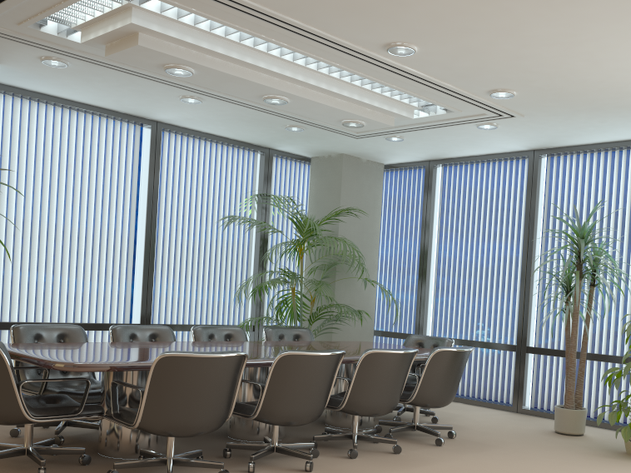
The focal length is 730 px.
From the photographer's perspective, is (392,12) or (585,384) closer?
(392,12)

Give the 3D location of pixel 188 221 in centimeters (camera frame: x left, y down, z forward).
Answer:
(150, -17, 886)

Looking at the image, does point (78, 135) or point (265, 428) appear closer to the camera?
point (265, 428)

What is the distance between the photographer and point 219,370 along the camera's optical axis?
14.7 feet

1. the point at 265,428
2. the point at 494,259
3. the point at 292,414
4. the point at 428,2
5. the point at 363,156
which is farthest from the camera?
the point at 363,156

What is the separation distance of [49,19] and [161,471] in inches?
128

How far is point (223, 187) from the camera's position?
30.1 ft

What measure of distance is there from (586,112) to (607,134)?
0.94m

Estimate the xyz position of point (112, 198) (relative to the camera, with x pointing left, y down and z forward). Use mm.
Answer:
(2185, -397, 8148)

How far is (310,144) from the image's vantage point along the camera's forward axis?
29.8 feet

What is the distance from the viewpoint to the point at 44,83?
7.17 meters

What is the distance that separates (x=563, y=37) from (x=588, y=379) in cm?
422

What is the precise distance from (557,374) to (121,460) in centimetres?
506

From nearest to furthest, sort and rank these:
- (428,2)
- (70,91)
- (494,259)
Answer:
(428,2) → (70,91) → (494,259)

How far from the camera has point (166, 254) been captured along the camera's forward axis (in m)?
8.59

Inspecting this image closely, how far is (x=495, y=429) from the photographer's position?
7.09 m

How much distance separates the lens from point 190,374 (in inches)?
173

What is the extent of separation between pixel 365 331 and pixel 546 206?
292 cm

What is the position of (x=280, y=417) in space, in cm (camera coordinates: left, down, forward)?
(24, 124, 497)

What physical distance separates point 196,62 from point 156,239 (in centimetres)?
344

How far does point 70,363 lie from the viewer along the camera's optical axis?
4439 millimetres

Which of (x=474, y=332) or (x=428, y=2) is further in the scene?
(x=474, y=332)

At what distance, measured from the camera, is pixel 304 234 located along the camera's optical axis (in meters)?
8.88
